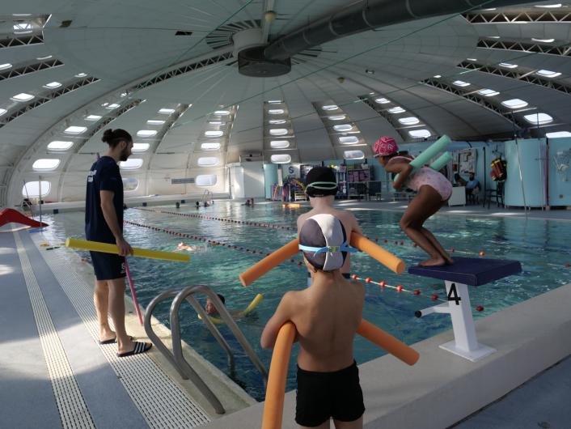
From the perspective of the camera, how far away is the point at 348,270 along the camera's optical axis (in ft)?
7.84

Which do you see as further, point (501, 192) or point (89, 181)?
point (501, 192)

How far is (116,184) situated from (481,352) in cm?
293

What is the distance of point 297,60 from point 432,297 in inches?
668

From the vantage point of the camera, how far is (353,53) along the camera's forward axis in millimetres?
18484

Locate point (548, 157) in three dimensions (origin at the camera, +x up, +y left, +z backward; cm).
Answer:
(208, -962, -1451)

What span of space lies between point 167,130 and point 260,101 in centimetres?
947

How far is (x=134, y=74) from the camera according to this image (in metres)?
20.2

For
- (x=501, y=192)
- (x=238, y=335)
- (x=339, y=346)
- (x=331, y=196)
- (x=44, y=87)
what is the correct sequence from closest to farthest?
(x=339, y=346) < (x=331, y=196) < (x=238, y=335) < (x=501, y=192) < (x=44, y=87)

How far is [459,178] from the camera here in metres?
18.4

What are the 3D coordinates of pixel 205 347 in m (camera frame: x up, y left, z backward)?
(-1.35, 0.81, -4.02)

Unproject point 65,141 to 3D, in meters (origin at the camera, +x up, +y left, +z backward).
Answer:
(5.75, 17.31, -31.19)

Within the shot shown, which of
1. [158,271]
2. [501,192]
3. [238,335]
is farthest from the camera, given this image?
[501,192]

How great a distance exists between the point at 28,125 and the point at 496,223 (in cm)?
2717

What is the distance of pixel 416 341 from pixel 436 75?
21005mm

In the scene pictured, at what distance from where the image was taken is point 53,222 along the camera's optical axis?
18875mm

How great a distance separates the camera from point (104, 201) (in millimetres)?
3127

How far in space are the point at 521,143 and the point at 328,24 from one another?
838 cm

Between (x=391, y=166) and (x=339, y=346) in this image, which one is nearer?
(x=339, y=346)

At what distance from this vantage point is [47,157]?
105 feet

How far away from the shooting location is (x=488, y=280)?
2.48m

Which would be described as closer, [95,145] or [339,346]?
[339,346]

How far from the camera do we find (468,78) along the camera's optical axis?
23047 millimetres
